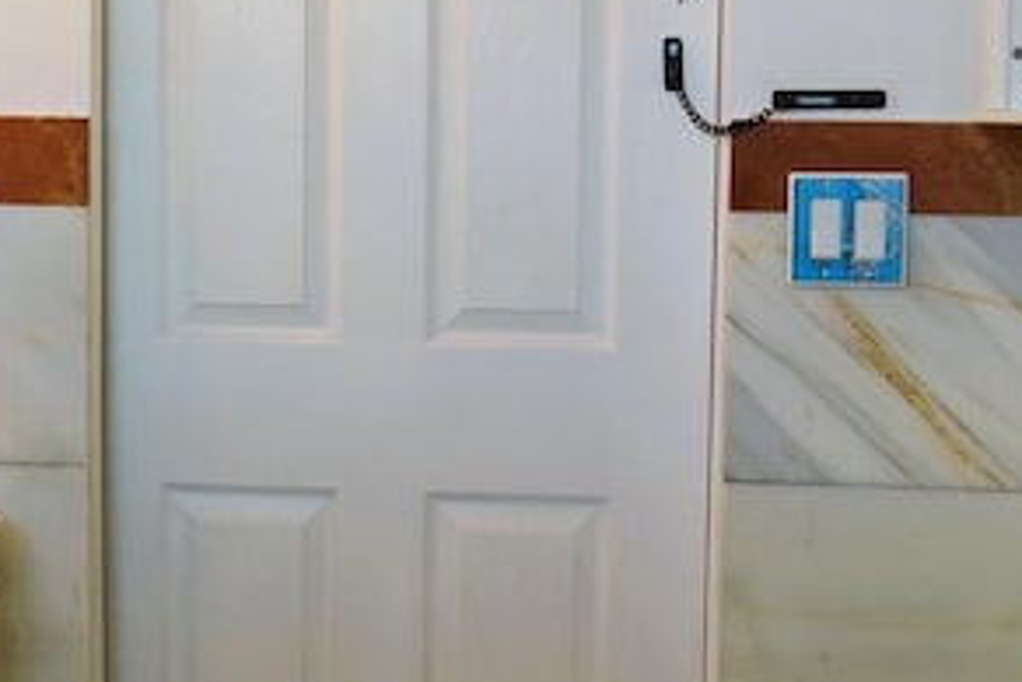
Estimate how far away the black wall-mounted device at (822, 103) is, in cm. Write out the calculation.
Opposite edges: (770, 102), (888, 100)
Actual size ≈ 13.5 cm
Size in pixels = √((888 − 770)² + (102 − 100)²) = 118 px
Focal length ≈ 1370 px
Distance from the camera = focal length × actual size ÷ size in pixels = 1370 × 13.5 ÷ 118 = 156.7 cm
